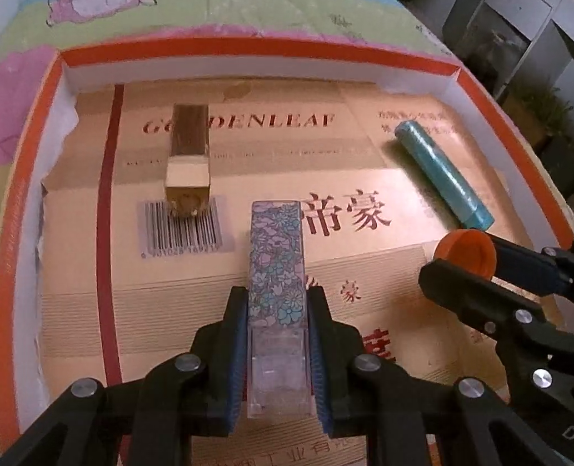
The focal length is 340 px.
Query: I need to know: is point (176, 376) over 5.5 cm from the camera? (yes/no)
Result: Yes.
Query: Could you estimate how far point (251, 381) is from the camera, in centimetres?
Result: About 10.4 cm from the camera.
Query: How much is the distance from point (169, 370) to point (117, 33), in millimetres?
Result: It's about 261 mm.
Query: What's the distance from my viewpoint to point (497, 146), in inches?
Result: I'd estimate 8.6 in.
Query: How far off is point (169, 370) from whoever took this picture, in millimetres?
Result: Somewhere near 78 mm.
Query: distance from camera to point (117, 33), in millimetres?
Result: It's 215 mm away.
